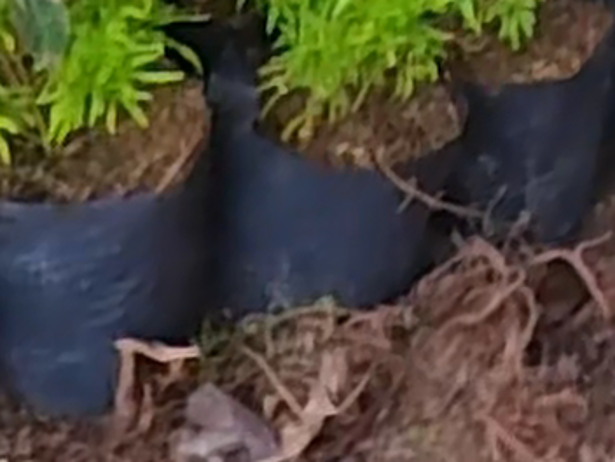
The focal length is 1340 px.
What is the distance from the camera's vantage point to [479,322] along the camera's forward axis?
814 mm

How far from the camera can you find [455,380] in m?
0.816

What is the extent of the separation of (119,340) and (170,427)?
63mm

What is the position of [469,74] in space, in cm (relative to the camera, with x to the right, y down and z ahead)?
(10.1, -9.8, 83.8)

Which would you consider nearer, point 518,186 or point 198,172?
point 198,172

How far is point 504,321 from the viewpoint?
2.679 feet

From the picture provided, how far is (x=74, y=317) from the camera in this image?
743 mm

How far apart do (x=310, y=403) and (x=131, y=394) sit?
9.9cm

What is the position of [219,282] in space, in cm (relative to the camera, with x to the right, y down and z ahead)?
(-5.2, 3.0, 81.0)

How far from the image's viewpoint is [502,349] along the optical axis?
813 millimetres

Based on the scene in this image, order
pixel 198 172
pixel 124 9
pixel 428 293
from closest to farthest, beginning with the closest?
pixel 124 9 < pixel 198 172 < pixel 428 293

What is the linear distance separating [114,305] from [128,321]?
0.051 ft

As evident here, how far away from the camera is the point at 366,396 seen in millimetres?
784

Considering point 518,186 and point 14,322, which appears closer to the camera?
point 14,322

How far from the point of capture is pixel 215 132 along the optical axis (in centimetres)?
77.8

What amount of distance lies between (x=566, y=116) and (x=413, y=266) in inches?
5.51

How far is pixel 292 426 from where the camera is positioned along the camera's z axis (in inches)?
29.66

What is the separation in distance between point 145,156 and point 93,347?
109 mm

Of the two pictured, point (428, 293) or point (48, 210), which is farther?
point (428, 293)

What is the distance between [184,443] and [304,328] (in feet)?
0.328

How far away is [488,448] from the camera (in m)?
0.781

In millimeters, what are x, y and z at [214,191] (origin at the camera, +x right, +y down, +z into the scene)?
(-53, -23, 777)

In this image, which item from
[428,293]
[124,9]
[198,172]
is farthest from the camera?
[428,293]
